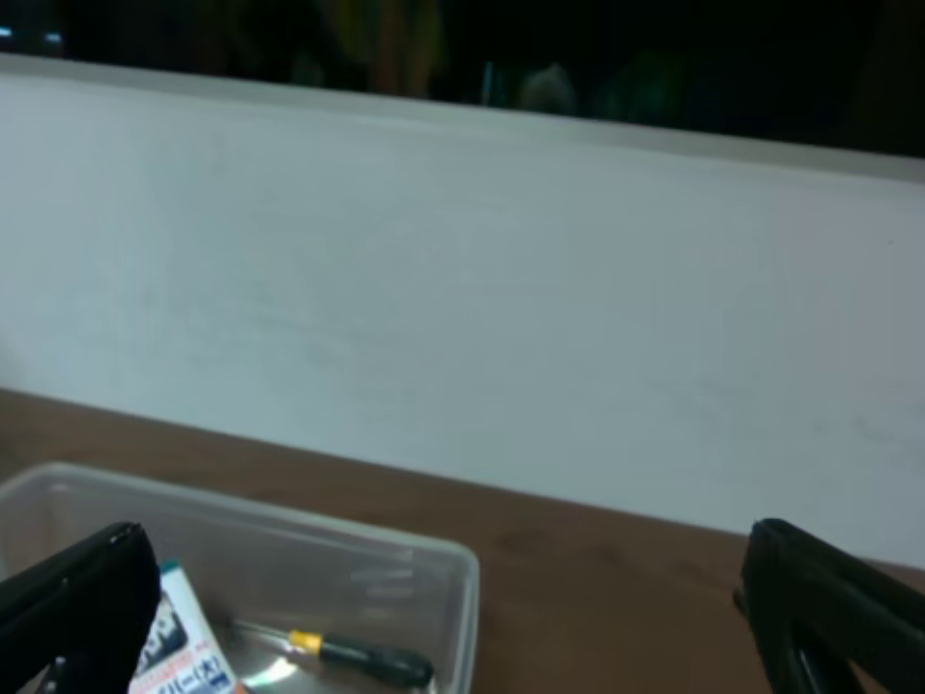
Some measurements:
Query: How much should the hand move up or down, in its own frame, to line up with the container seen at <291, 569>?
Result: 24.7 cm down
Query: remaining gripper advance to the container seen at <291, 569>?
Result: ~25.3 cm
